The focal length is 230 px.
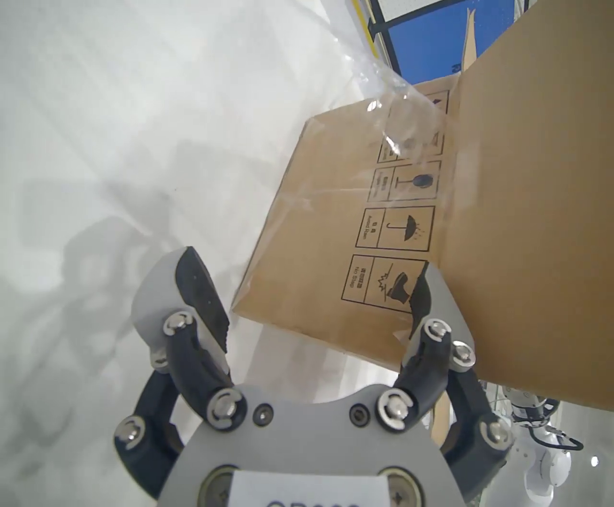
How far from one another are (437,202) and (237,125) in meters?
0.17

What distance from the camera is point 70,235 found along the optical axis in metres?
0.12

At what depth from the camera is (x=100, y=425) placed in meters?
0.13

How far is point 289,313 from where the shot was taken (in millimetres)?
172

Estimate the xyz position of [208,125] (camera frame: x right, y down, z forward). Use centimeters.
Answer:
(-8.1, -10.1, 17.5)

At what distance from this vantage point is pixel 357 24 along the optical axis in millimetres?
1562

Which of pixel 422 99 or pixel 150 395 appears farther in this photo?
pixel 422 99

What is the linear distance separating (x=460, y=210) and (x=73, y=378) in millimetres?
242

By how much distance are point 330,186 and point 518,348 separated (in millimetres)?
168

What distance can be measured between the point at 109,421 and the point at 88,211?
0.13 metres

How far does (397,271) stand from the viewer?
5.65 inches

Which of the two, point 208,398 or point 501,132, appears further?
point 501,132

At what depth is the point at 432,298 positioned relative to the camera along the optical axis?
0.319ft

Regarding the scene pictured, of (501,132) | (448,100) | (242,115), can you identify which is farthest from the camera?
(242,115)

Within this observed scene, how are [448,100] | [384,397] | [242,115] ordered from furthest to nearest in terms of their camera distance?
1. [242,115]
2. [448,100]
3. [384,397]

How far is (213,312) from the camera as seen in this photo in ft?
0.34

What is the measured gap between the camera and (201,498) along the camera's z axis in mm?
45

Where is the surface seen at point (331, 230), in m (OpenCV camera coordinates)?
(0.016, -0.019, 0.184)

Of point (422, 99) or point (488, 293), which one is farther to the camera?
point (422, 99)

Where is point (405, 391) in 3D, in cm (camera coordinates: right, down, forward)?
(2.7, 4.0, 6.5)

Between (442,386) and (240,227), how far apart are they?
184mm

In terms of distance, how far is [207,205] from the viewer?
0.589 ft

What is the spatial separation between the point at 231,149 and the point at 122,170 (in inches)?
3.37
